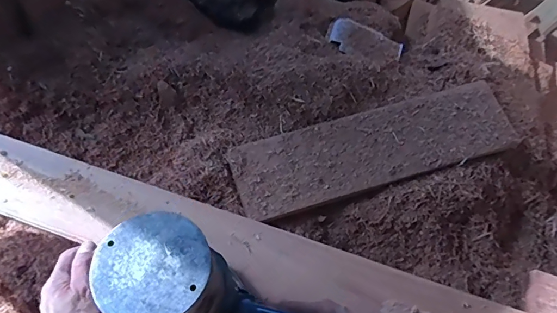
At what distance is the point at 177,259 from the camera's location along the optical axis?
33.1 cm

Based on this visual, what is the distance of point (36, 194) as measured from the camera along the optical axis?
1.990ft

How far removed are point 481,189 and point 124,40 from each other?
0.952 metres

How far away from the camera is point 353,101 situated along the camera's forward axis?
1.007 meters

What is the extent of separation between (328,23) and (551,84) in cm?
67.6

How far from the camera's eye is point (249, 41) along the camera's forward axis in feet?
3.654

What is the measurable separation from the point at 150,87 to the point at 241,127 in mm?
247

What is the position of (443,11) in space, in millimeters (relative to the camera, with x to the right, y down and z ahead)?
(496, -437, 1239)

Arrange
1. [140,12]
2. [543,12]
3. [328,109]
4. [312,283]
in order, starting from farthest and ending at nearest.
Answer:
[543,12], [140,12], [328,109], [312,283]

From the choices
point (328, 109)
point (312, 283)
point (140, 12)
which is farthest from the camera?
point (140, 12)

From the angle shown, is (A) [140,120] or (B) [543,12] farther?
(B) [543,12]

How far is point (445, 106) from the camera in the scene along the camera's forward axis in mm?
990

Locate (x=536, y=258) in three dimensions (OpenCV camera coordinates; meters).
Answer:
(0.615, 0.244, 0.980)

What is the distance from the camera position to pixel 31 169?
62.8cm

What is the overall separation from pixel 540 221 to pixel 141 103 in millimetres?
1014

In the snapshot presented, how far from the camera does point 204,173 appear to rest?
896 mm

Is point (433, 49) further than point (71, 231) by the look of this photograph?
Yes

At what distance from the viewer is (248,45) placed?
1.090m

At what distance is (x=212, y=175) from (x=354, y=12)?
0.671m

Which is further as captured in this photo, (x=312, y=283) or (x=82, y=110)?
(x=82, y=110)

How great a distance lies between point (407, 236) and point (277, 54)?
535 millimetres

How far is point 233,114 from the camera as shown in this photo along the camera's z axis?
97.4cm

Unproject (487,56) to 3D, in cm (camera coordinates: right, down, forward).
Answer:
(58.7, -28.1, 115.8)
